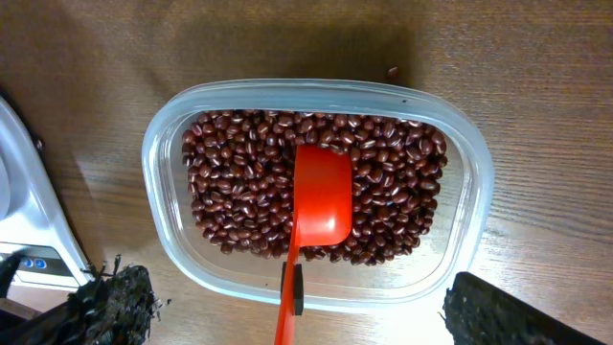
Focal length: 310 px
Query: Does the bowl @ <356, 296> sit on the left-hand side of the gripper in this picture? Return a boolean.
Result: False
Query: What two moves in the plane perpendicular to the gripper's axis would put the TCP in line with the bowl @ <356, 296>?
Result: Right 1.1 inches, down 2.4 inches
